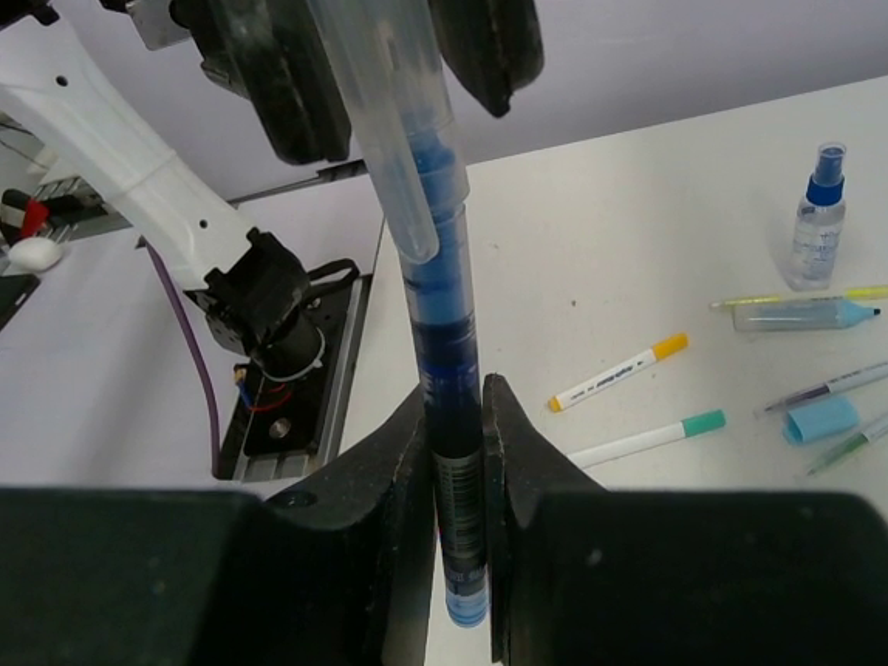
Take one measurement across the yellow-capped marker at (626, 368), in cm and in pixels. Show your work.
Actual span ≈ 12.5 cm
Edge pixels: (549, 408), (687, 337)
Span in pixels = √((687 - 549)² + (408 - 337)²) = 155 px
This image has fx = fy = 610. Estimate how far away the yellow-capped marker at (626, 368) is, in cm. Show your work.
Depth = focal length × actual span / span in pixels = 610 × 12.5 / 155 = 49.2 cm
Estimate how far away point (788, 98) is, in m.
0.662
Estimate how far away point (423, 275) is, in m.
0.087
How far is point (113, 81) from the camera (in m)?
0.704
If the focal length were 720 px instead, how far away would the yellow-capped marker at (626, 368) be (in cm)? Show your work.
Depth = focal length × actual span / span in pixels = 720 × 12.5 / 155 = 58.1 cm
